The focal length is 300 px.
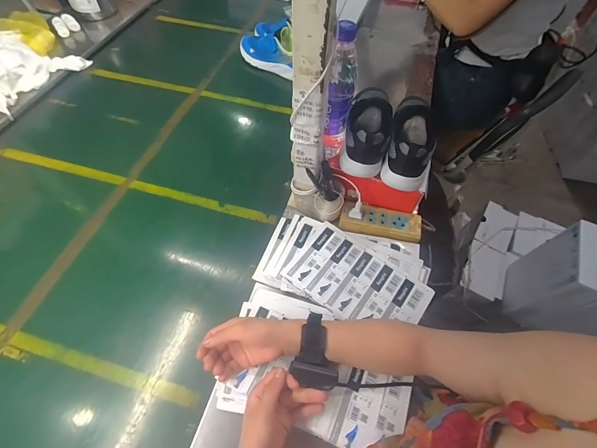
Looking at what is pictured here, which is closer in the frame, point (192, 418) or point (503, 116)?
point (192, 418)

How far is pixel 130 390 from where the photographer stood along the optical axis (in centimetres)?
48.0

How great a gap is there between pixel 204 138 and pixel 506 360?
30.07 inches

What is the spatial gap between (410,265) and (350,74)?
34.1 cm

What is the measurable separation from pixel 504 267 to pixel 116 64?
62.64 inches

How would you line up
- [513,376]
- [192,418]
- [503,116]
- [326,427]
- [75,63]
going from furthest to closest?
[503,116], [75,63], [192,418], [326,427], [513,376]

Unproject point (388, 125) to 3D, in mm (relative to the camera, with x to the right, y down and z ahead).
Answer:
(157, -171, 526)

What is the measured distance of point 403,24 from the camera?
1.158 m

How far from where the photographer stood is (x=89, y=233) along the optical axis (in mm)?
641

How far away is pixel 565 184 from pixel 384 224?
1.581 m

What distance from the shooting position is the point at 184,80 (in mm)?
1244

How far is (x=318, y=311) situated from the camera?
0.507 meters

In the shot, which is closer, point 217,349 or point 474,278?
point 217,349

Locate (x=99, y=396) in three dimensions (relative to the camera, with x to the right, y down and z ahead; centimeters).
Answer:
(-31.4, 27.1, 47.7)

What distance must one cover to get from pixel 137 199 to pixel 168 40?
818mm

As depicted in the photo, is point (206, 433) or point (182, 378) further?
point (182, 378)

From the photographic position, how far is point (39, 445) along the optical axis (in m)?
0.451

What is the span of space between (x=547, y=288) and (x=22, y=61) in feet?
4.959

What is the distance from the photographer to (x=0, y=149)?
735 millimetres

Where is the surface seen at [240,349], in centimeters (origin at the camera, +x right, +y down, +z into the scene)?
(-8.7, 18.8, 45.5)

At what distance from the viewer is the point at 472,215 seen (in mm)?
1492

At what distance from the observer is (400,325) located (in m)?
0.449

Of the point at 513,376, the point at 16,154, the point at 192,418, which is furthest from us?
the point at 16,154
